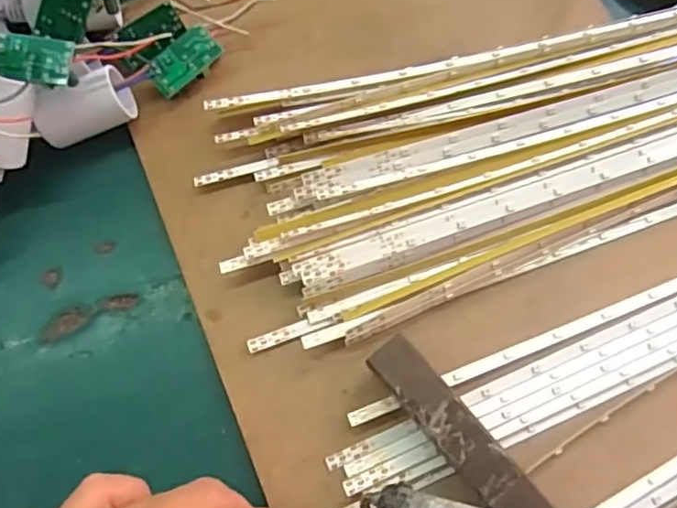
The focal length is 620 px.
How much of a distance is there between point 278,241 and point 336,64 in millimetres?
111

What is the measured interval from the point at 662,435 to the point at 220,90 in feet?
0.890

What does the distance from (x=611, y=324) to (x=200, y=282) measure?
194 mm

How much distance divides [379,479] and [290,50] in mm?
225

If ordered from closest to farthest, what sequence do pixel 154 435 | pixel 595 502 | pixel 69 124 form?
pixel 595 502, pixel 154 435, pixel 69 124

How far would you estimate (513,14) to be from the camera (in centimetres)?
33.8

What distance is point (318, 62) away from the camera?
0.339 m

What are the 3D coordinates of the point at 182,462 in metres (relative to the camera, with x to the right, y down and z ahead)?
(-0.068, 0.092, 0.278)

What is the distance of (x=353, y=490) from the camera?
0.257 metres

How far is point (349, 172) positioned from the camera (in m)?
0.302

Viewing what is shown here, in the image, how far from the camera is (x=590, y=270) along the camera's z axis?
29.2 cm

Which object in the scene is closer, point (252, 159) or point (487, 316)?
point (487, 316)

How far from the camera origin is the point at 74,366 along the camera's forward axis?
0.293 m

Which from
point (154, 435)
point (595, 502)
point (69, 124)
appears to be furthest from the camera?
point (69, 124)

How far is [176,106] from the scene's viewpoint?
0.331 meters

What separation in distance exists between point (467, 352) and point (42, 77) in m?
0.230

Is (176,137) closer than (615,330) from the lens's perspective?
No

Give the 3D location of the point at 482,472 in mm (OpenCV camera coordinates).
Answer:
(58, 88, 246)

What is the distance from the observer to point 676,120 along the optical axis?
300 mm

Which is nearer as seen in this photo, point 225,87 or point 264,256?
point 264,256

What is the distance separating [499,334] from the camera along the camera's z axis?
28.4 cm

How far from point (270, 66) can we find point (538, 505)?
9.88 inches

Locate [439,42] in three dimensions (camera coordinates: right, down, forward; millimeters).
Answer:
(55, -114, 336)
